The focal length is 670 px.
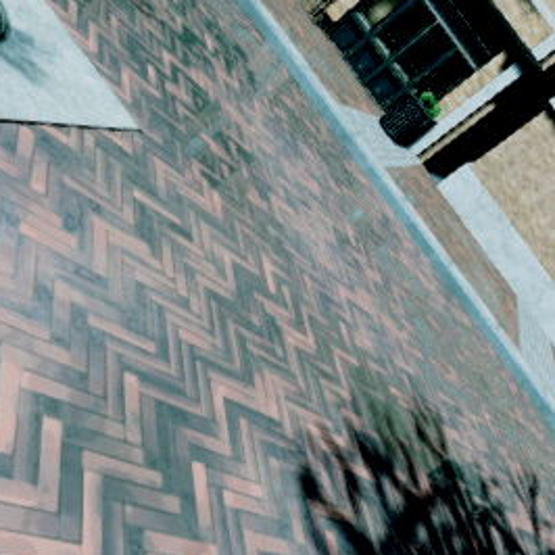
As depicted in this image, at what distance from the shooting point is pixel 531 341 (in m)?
12.1

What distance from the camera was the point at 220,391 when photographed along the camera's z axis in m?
3.39

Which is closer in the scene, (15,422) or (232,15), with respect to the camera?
(15,422)

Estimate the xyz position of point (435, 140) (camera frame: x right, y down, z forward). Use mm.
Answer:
(3662, -3144, 14905)

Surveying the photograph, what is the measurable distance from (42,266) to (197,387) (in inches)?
34.3

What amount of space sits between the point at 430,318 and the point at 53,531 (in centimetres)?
595

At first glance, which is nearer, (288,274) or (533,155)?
(288,274)

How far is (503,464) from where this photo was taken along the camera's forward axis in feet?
21.0

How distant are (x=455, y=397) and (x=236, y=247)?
312 centimetres

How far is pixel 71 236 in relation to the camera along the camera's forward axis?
3.25m

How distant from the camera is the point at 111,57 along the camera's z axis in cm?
491

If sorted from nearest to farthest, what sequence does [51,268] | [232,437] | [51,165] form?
1. [51,268]
2. [232,437]
3. [51,165]

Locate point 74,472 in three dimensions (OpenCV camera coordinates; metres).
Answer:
(-0.67, 0.66, 2.43)

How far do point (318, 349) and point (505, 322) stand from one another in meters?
7.55

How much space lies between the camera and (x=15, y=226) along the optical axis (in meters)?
3.00

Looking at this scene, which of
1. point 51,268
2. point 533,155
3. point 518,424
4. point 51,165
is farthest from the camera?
point 533,155

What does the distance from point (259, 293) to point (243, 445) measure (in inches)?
53.7

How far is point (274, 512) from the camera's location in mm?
3127

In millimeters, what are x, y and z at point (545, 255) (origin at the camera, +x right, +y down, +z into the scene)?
(6239, -503, 14680)

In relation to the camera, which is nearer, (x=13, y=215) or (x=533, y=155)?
(x=13, y=215)

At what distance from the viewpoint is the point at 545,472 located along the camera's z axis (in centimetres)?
752

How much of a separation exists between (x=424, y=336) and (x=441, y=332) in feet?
2.51

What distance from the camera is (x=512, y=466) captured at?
6581 millimetres
